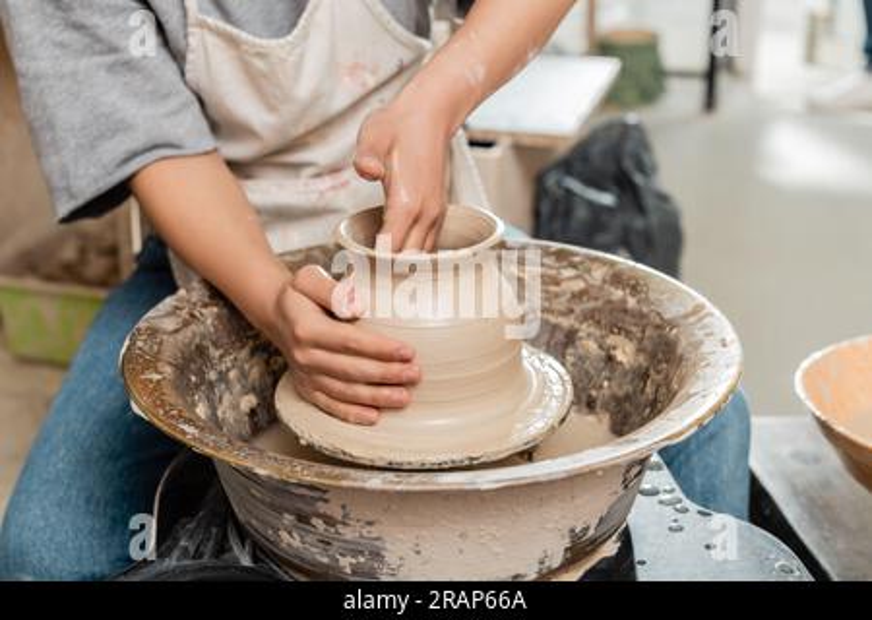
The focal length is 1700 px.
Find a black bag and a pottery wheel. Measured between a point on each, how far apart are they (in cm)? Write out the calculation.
Black bag: pixel (611, 198), depth ≈ 324.0 cm
Pottery wheel: pixel (442, 423), depth ≈ 138.2 cm
Difference in the image plane ≈ 44.9 cm
Depth difference = 324.0 - 138.2 = 185.8 cm
Straight-line distance = √(difference in the image plane² + depth difference²) = √(44.9² + 185.8²) = 191.1 cm
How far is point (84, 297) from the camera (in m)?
2.903
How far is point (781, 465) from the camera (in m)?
1.690
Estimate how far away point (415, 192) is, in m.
1.387
